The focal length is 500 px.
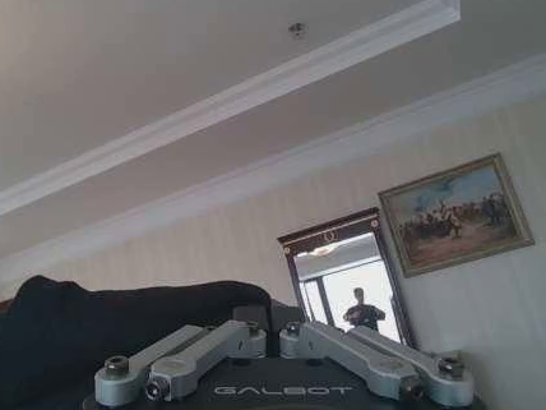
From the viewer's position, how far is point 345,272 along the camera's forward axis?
3.48 m

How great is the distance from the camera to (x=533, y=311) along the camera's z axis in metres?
3.08

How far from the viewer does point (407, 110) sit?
3469 millimetres

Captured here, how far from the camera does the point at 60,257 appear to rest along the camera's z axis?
14.643 ft

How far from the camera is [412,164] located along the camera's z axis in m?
3.44

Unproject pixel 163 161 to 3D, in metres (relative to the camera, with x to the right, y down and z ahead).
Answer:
(-0.740, -0.293, 3.335)

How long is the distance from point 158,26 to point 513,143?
7.644 ft

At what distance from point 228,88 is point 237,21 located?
24.04 inches

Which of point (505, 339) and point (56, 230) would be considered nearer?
point (505, 339)

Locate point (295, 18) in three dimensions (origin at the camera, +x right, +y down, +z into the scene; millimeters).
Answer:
(101, -869, 2325)

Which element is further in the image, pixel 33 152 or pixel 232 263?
pixel 232 263

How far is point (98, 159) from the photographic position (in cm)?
313.3

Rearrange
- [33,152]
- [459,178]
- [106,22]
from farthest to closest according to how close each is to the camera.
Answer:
[459,178] > [33,152] > [106,22]

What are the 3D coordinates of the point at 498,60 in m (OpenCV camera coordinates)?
(1.362, -0.877, 3.100)

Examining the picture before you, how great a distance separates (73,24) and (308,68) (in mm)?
1241

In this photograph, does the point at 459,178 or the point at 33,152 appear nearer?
the point at 33,152

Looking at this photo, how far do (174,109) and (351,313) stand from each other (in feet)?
5.85

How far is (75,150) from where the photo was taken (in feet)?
10.00

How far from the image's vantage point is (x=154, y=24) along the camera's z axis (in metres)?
2.08

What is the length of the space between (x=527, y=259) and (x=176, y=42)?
241.7 centimetres

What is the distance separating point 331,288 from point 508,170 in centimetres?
136.6

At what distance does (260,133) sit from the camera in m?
3.29

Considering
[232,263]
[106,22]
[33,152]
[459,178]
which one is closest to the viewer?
[106,22]
